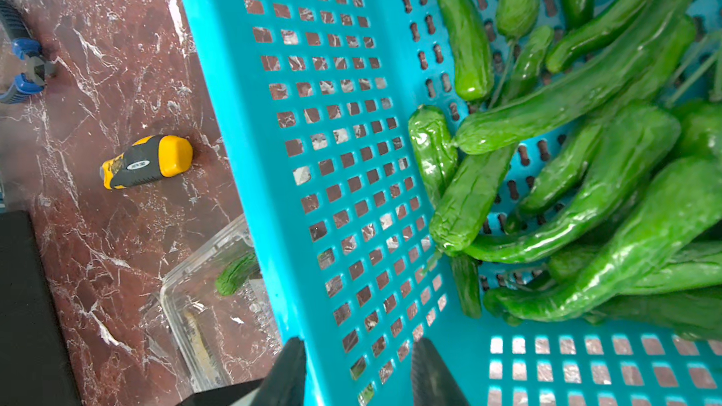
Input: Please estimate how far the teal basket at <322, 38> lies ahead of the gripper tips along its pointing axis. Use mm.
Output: Around 103 millimeters forward.
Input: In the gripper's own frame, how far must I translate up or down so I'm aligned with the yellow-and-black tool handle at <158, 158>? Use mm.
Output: Shift 37 millimeters down.
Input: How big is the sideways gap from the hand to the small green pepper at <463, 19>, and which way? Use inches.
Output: Probably 1.9 inches right.
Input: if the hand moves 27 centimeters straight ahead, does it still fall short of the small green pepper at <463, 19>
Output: no
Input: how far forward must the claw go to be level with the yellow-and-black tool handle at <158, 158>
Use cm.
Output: 19.3 centimeters or so.
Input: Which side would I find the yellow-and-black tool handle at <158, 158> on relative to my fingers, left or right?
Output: Left, that's it.
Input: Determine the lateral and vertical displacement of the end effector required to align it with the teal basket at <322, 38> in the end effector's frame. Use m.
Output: Shift 0.017 meters left and 0.065 meters up.
